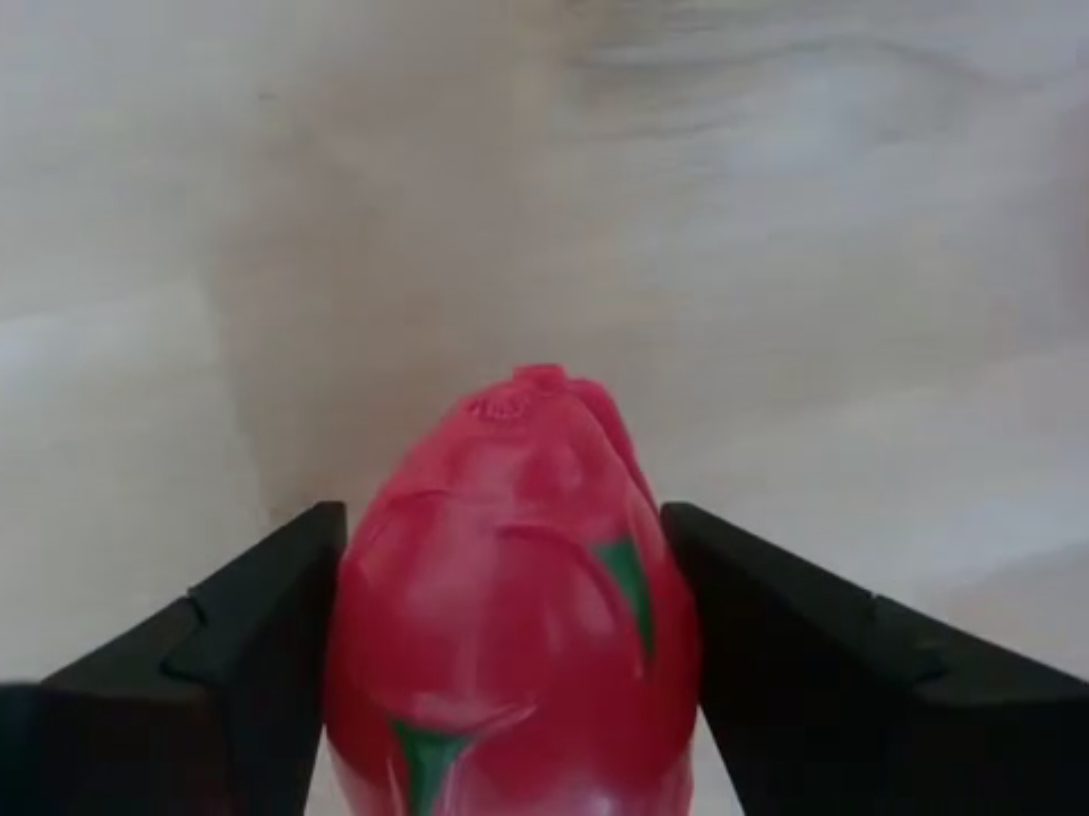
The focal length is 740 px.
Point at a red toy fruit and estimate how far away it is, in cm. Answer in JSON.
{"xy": [513, 678], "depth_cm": 7.8}
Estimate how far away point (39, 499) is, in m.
0.12
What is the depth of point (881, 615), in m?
0.07
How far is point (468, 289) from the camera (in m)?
0.13
